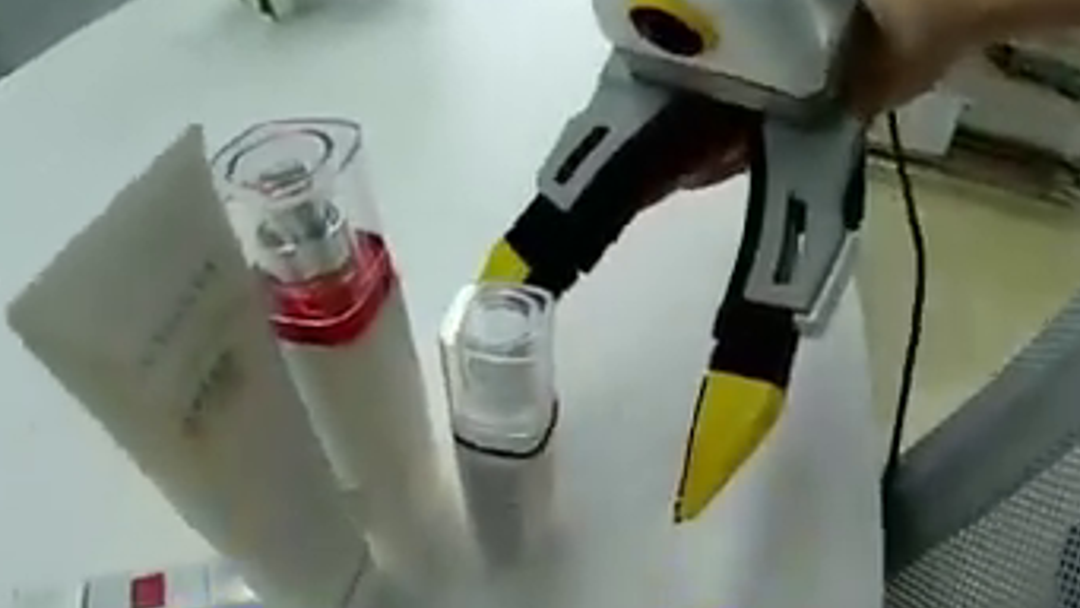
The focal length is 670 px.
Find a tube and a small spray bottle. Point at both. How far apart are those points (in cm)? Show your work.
Tube: at (140, 318), depth: about 11.7 cm
Small spray bottle: at (498, 324), depth: about 17.6 cm
Difference across the image: about 7.1 cm
Depth difference = 17.6 - 11.7 = 5.9 cm
Total distance = sqrt(difference across the image^2 + depth difference^2) = sqrt(7.1^2 + 5.9^2) = 9.2 cm
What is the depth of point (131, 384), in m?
0.12
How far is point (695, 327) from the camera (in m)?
0.33
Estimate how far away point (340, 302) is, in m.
0.18
